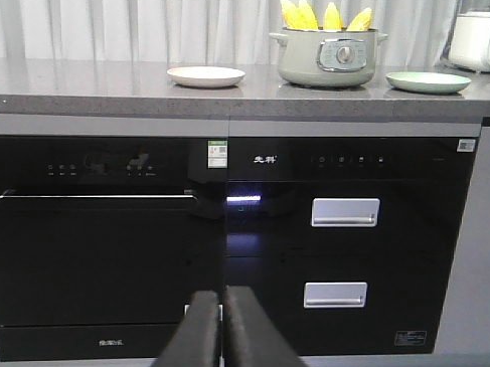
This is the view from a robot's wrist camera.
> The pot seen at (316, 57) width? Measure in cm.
14.3 cm.
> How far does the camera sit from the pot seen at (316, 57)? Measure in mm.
1168 mm.
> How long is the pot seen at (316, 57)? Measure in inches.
9.0 in.
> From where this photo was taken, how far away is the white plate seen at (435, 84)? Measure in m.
1.153 m.
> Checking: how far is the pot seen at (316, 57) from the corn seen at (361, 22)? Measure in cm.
19.8 cm.
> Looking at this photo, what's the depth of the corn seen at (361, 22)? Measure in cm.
126.3 cm.
